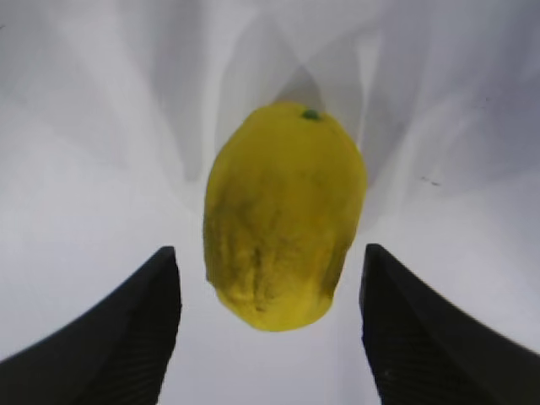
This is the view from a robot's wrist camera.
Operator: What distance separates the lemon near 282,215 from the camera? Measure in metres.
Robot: approx. 0.099 m
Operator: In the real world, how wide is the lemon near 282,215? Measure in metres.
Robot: approx. 0.041 m
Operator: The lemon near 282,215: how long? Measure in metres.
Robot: approx. 0.062 m
